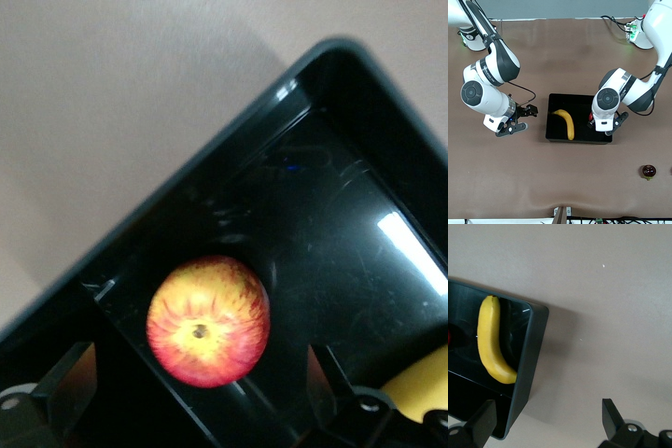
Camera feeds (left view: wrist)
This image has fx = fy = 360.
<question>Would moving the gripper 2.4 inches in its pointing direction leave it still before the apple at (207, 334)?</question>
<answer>no</answer>
